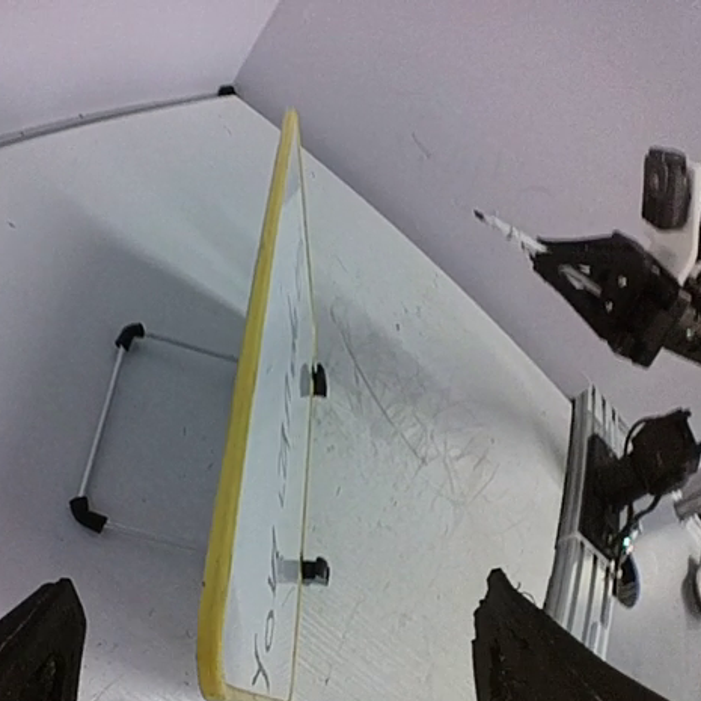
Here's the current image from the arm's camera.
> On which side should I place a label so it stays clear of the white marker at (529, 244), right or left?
Left
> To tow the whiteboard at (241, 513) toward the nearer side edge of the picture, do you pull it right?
No
